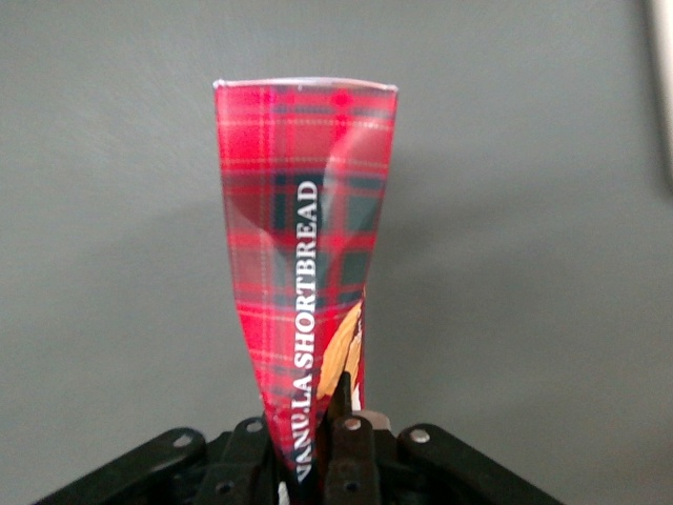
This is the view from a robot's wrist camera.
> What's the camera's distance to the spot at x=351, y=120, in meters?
~0.088 meters
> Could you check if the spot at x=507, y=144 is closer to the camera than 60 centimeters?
Yes
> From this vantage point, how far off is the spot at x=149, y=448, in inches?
~4.2 inches
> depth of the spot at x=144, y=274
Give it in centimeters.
~29.1 centimeters
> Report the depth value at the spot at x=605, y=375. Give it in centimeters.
~34.5 centimeters
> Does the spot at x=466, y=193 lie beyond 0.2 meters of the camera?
Yes
